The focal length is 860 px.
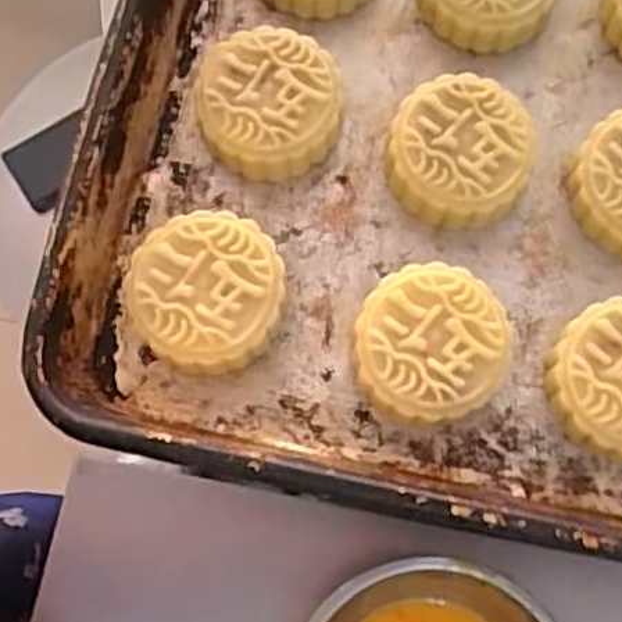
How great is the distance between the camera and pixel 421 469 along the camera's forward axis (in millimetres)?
367

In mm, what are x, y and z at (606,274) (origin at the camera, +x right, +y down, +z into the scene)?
(135, -17, 386)

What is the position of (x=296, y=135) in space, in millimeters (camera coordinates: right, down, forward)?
(-6, -78, 382)

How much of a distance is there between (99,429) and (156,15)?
19.0 centimetres

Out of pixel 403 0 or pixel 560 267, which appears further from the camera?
pixel 403 0

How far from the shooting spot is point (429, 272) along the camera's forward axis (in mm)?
363

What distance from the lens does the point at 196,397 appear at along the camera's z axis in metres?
0.377

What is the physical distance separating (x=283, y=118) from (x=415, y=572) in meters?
0.271

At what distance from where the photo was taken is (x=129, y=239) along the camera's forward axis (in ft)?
1.292

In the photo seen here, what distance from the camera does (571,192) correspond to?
39.2 cm

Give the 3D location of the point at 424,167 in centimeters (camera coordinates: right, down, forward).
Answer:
(5.0, -6.4, 37.9)

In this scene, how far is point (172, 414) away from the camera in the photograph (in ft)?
1.228

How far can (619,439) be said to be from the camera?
0.344 m

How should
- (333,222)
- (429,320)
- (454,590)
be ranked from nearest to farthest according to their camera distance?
(429,320), (333,222), (454,590)

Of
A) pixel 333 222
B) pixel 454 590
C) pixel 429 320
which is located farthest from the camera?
pixel 454 590

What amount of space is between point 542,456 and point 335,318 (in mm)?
108

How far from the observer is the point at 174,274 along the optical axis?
0.364m

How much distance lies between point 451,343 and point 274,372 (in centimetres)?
7.9

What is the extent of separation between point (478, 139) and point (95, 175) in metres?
0.168

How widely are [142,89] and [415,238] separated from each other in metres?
0.142

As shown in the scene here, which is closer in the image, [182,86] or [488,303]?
[488,303]

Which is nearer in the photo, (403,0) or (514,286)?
(514,286)

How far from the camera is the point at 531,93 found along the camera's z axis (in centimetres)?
41.3
